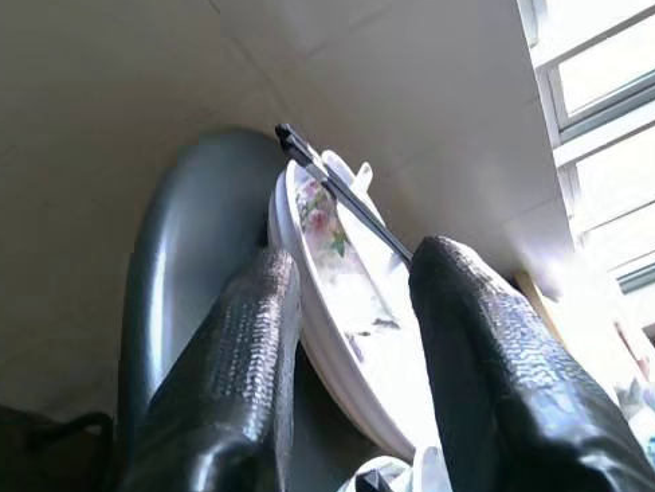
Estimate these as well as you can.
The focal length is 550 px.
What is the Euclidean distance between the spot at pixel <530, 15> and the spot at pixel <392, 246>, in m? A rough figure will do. My estimate is 0.42 meters.
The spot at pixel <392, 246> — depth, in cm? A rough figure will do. Approximately 40 centimeters.
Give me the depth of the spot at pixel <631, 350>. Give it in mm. About 958 millimeters from the camera.
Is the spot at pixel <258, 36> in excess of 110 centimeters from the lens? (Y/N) N
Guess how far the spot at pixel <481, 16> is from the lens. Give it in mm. 523 millimeters from the camera.
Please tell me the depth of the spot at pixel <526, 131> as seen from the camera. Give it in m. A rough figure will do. Its depth is about 0.67 meters.
